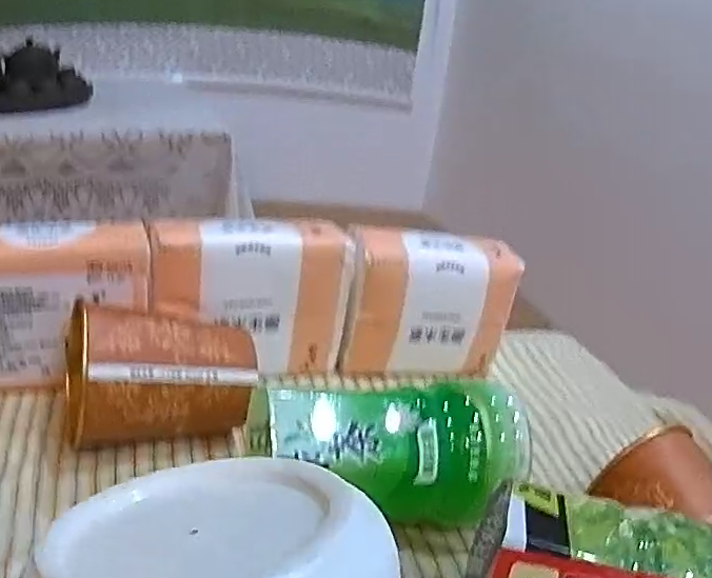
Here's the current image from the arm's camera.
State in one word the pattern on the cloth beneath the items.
Striped
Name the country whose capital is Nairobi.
Kenya
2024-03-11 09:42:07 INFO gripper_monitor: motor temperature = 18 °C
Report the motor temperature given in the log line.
The motor temperature is 18 °C.
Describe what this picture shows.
Several household items, including orange and white packets, paper cups, a green bottle and an upturned bowl, are on a striped cloth.
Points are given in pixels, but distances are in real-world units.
Distance from the spot at [686, 303] to the spot at [680, 354]? A rough figure will do.
Roughly 89 mm.
How far into the scene is the spot at [680, 354], counting from the camera? A rough figure will do.
Roughly 1068 mm.
Which is nearer to us in this shot, the spot at [597, 60] or the gold-brown cup near [157, 385]?
The gold-brown cup near [157, 385].
distance from camera to the green tea bottle near [394, 443]? A rough figure will do.
Roughly 257 mm.
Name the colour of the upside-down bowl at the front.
White
